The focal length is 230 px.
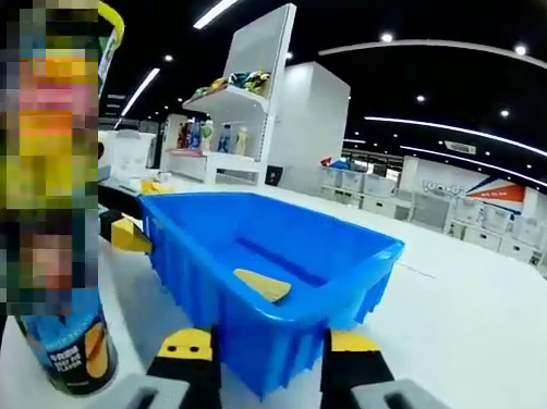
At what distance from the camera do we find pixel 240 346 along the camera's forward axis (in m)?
0.091

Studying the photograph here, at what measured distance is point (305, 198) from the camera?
1.137m

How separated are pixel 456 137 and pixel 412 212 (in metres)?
4.182

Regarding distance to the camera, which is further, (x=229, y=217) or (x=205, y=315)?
(x=229, y=217)

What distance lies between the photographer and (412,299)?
252 millimetres

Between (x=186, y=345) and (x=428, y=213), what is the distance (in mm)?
2347

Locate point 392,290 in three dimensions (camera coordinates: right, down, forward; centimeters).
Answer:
(16.9, 12.1, 27.7)

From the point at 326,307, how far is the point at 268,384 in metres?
0.049

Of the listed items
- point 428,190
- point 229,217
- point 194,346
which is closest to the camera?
point 194,346

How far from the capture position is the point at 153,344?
0.134 meters

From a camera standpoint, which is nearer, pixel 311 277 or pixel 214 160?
pixel 311 277

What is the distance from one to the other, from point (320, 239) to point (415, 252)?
14.94 inches

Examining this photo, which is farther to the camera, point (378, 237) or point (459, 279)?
point (459, 279)

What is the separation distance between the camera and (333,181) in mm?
2767

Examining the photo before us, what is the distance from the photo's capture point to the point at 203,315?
0.384 ft

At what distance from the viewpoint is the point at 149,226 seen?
0.197 m

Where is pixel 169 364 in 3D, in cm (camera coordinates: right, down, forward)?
(-3.8, 5.7, 6.1)

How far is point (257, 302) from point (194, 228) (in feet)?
0.681

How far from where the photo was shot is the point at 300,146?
2946 millimetres

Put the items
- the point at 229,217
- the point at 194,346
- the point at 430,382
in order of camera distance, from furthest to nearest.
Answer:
1. the point at 229,217
2. the point at 430,382
3. the point at 194,346

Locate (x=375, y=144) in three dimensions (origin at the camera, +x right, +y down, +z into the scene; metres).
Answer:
(2.792, -1.697, 5.751)

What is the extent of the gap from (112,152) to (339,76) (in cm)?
382.0

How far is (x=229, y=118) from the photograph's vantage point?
1.460 metres
